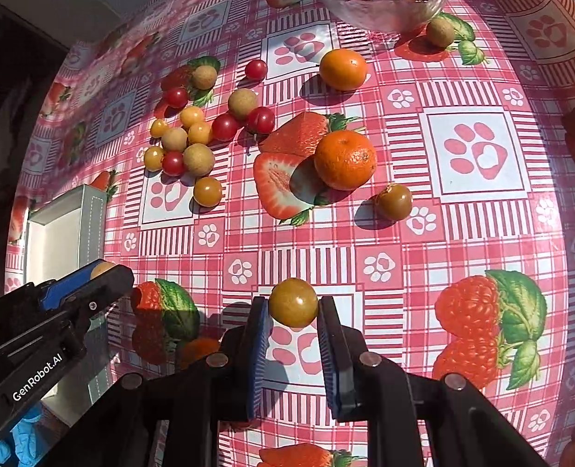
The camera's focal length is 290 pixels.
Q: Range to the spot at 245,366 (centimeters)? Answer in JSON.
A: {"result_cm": 7.1}
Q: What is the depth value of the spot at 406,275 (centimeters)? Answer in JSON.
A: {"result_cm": 16.6}
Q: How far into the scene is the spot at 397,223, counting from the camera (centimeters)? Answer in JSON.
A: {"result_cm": 17.4}
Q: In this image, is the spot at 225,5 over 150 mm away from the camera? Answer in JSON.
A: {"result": true}
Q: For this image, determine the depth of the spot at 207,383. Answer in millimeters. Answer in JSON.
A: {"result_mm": 63}
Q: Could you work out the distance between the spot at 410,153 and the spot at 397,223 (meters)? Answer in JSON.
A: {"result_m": 0.051}
